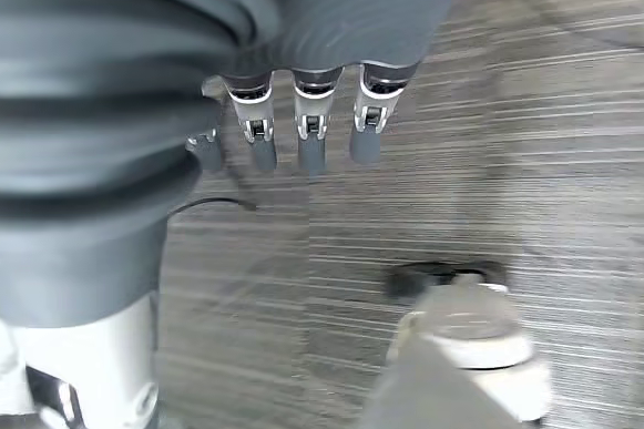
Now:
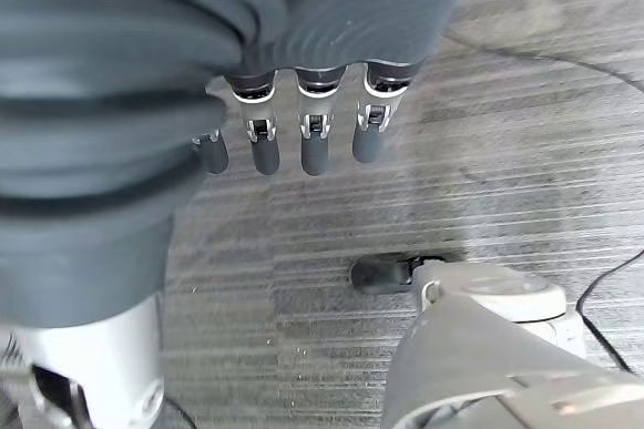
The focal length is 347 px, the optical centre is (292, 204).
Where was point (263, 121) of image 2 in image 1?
on the gripper
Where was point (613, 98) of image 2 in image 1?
out of view
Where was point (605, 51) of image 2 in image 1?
out of view
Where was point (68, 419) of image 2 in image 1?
on the gripper
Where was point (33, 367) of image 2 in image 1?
on the gripper
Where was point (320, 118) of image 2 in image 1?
on the gripper
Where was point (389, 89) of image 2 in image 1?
on the gripper
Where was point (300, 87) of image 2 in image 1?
on the gripper
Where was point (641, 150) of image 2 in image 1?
out of view
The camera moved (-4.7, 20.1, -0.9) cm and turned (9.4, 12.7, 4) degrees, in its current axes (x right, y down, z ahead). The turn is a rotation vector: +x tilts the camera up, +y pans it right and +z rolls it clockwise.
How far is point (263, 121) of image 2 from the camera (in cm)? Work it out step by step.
Match in image 1: it moves with the camera, so can't triangulate
Depth by eye ≈ 15.8 cm
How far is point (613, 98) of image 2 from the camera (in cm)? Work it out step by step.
Match in image 1: out of view, so can't triangulate
Depth by eye ≈ 53.2 cm
